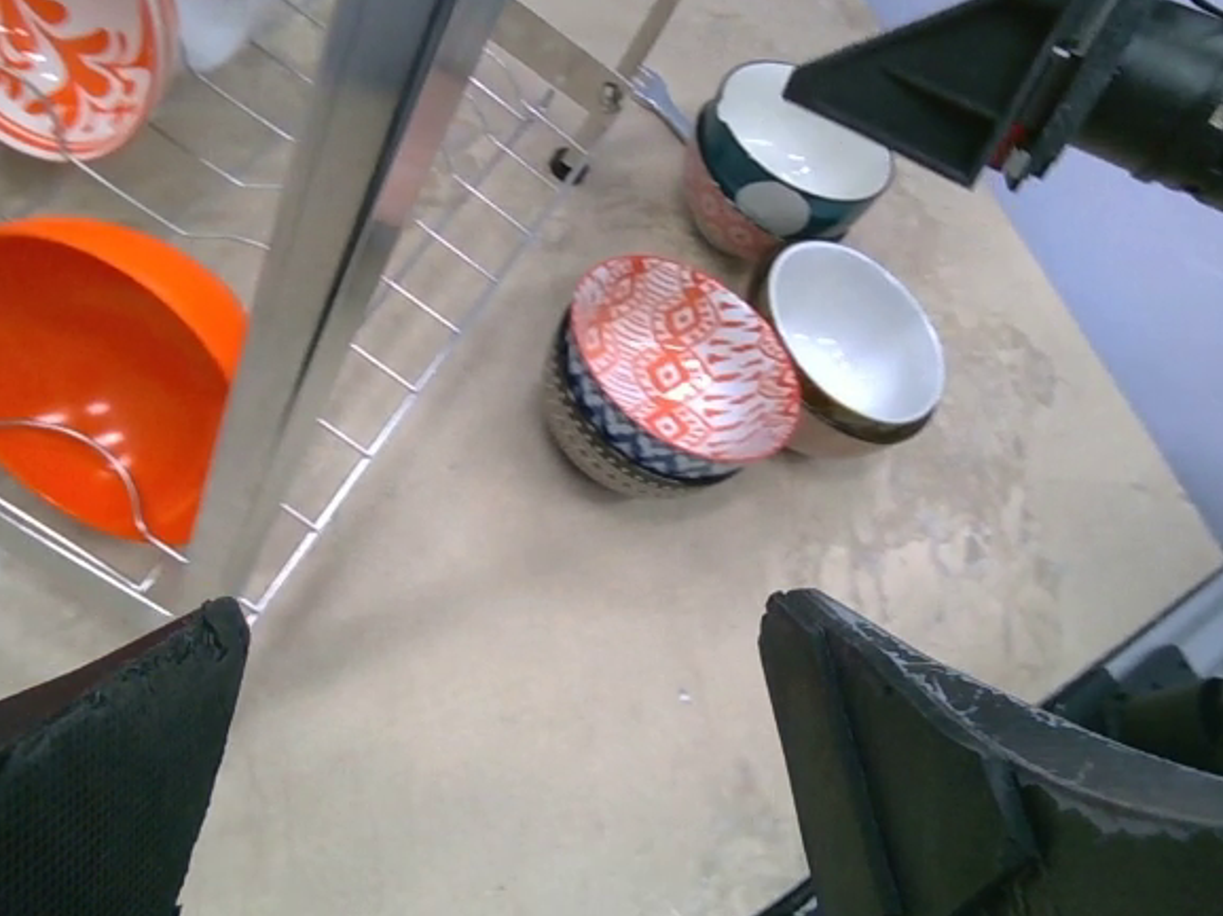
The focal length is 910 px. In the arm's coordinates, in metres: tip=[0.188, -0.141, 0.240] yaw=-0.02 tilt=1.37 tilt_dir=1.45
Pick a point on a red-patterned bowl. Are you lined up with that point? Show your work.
Red-patterned bowl: pixel (682, 352)
Where the gripper would land if lowered straight down: (263, 805)
Error right in the image ≈ 0.165 m
Error up in the image ≈ 0.224 m
Image right, in the arm's axes = (cos(yaw), sin(yaw)) = (cos(-0.02), sin(-0.02)) = (1.000, -0.020)
Image up, in the arm's axes = (-sin(yaw), cos(yaw)) = (0.020, 1.000)
Move = error right × image right + error up × image up = 0.165 × (1.000, -0.020) + 0.224 × (0.020, 1.000) = (0.169, 0.221) m
Target = tip + move = (0.188, -0.141) + (0.169, 0.221) = (0.357, 0.080) m
Distance to move = √(0.169² + 0.221²) = 0.278 m
Lined up (within 0.02 m)? 0.278 ≥ 0.02, so no
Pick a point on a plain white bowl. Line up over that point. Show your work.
Plain white bowl: pixel (849, 320)
Where the gripper would land if lowered straight down: (263, 805)
Error right in the image ≈ 0.274 m
Error up in the image ≈ 0.274 m
Image right, in the arm's axes = (cos(yaw), sin(yaw)) = (cos(-0.02), sin(-0.02)) = (1.000, -0.020)
Image up, in the arm's axes = (-sin(yaw), cos(yaw)) = (0.020, 1.000)
Move = error right × image right + error up × image up = 0.274 × (1.000, -0.020) + 0.274 × (0.020, 1.000) = (0.279, 0.269) m
Target = tip + move = (0.188, -0.141) + (0.279, 0.269) = (0.467, 0.128) m
Distance to move = √(0.279² + 0.269²) = 0.388 m
Already lined up (within 0.02 m)? 0.388 ≥ 0.02, so no
